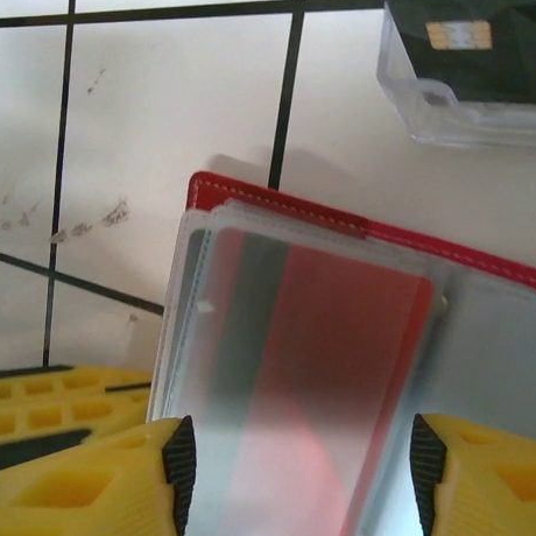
### am i left of the red cover at pixel [211, 189]
No.

### Teleop check — nudging the hand 0.09m forward, would it still be short of the red cover at pixel [211, 189]?
No.

### Measure the sideways offset of the black VIP card from the jaws.
Relative to the jaws, the side-to-side position of the black VIP card is 0.039m to the right.

